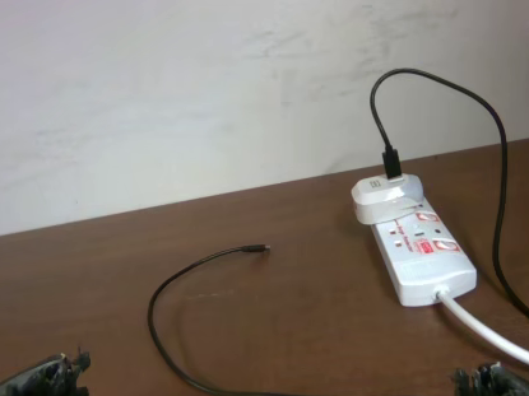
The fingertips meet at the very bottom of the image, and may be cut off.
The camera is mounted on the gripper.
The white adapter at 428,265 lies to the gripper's right.
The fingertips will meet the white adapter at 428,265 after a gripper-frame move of 12.8 cm right, 10.4 cm down and 23.6 cm forward.
